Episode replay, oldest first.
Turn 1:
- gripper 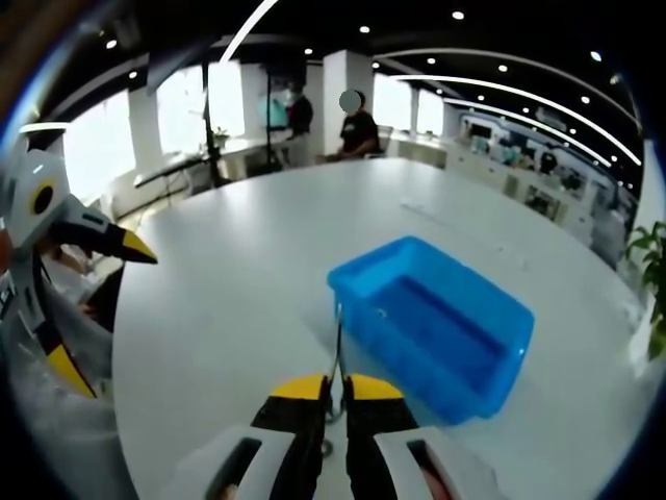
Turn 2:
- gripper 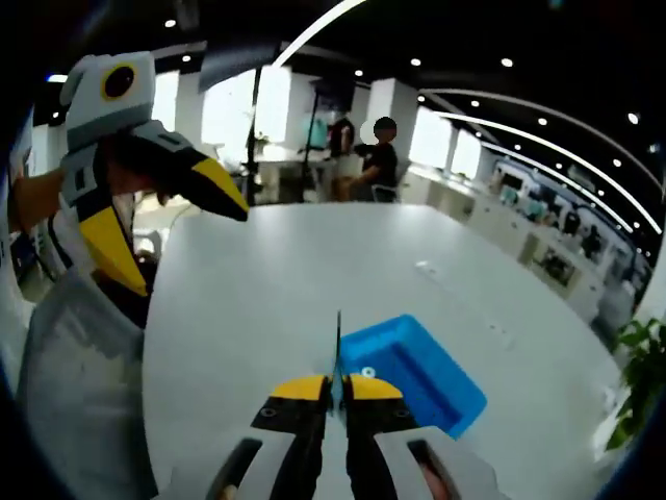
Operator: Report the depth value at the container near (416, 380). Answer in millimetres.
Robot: 257
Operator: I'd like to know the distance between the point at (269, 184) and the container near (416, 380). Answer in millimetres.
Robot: 2781
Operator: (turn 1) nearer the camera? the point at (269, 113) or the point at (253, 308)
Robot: point at (253, 308)
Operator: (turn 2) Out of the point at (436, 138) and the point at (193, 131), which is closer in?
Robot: point at (193, 131)
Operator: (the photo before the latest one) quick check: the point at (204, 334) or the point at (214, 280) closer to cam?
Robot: point at (204, 334)
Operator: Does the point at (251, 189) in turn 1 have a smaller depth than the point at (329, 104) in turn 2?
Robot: Yes
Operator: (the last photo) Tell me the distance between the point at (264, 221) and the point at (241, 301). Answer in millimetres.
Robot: 336
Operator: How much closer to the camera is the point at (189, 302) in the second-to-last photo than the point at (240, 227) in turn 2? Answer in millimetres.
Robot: 332
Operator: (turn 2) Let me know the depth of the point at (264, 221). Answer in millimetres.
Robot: 610
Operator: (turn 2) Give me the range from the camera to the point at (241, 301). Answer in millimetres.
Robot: 336
